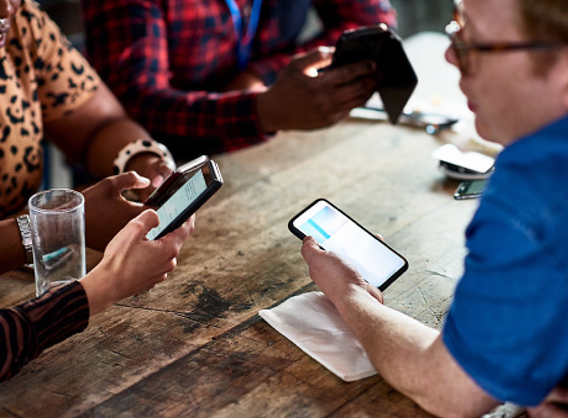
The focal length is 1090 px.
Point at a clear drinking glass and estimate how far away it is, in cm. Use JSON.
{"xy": [58, 237], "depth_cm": 126.5}
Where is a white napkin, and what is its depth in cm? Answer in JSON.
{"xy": [321, 335], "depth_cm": 119.9}
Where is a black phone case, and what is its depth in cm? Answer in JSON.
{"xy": [360, 226], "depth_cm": 132.9}
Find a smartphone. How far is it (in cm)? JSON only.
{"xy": [349, 242], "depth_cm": 130.6}
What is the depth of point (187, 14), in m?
1.807
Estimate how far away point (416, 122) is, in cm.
174.1
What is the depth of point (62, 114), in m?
1.643
